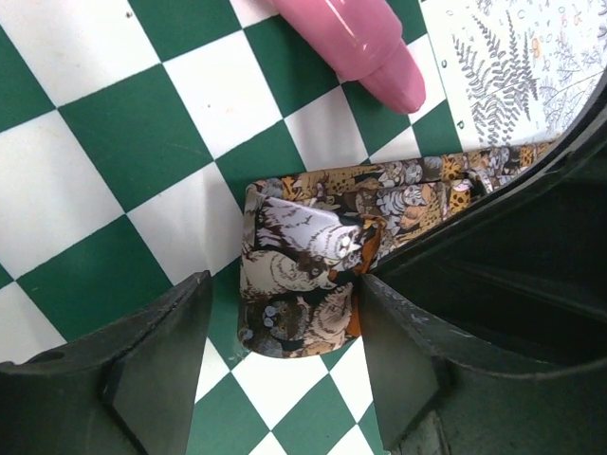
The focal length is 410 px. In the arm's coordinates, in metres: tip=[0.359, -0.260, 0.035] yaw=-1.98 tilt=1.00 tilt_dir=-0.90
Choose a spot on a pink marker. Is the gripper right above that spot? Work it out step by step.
Pink marker: at (352, 28)
Where the gripper would land: (282, 283)
Offset right in the picture ≈ 0.023 m
Offset up in the picture ≈ 0.094 m
Picture right, in the arm's axes = (cos(yaw), sin(yaw)) = (cos(-1.98), sin(-1.98)) = (-0.398, -0.917)
Picture up, in the arm's axes = (-sin(yaw), cos(yaw)) = (0.917, -0.398)
Move = offset right × picture right + offset up × picture up = 0.023 × (-0.398, -0.917) + 0.094 × (0.917, -0.398) = (0.077, -0.059) m
New position = tip + move = (0.359, -0.260) + (0.077, -0.059) = (0.436, -0.319) m
Distance to move = √(0.077² + (-0.059)²) = 0.097 m
Lined up (within 0.02 m)? 0.097 ≥ 0.02, so no
